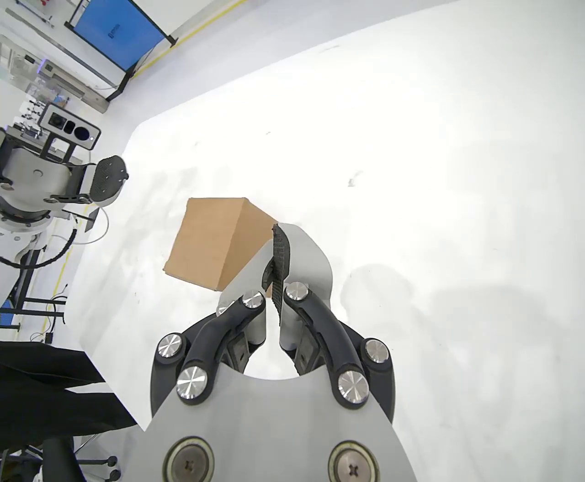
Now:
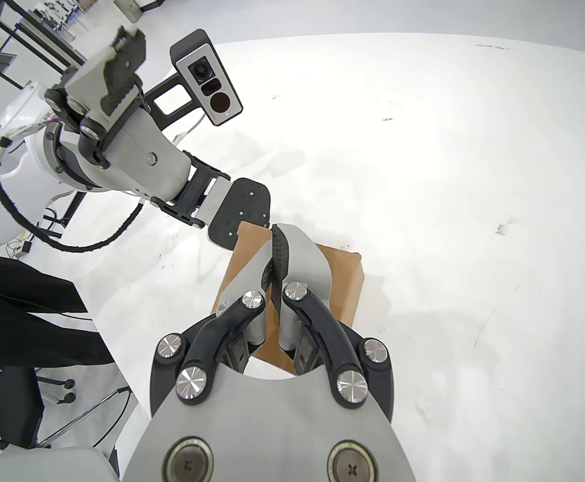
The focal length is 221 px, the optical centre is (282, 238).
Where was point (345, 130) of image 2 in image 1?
[245, 150]
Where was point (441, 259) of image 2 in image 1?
[316, 219]
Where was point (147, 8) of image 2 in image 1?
[112, 97]
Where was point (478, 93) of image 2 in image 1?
[324, 90]
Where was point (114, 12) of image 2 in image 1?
[83, 108]
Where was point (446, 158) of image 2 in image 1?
[309, 145]
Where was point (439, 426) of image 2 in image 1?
hidden
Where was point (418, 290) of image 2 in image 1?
hidden
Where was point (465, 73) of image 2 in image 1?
[315, 78]
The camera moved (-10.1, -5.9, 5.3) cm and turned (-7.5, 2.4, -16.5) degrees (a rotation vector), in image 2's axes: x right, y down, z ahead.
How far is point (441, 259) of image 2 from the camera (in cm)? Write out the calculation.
In image 1: (316, 219)
Lens distortion: too large to triangulate
Depth by eye ≈ 18.1 cm
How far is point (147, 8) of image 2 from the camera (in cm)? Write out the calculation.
In image 1: (112, 97)
Lens distortion: too large to triangulate
Depth by eye ≈ 294.7 cm
